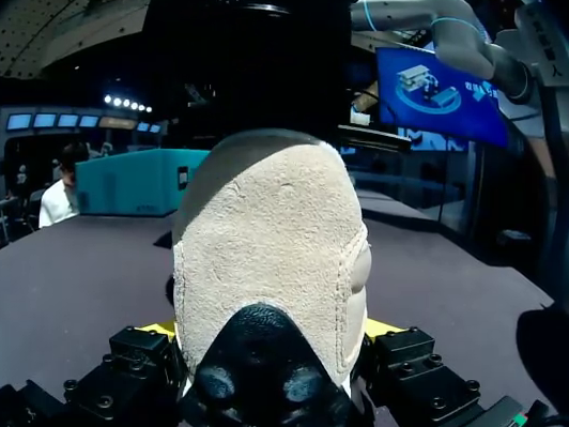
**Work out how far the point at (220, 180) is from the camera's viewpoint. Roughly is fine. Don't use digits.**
eight centimetres

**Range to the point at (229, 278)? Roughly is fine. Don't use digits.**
seven centimetres

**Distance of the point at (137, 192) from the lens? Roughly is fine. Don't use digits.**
forty centimetres

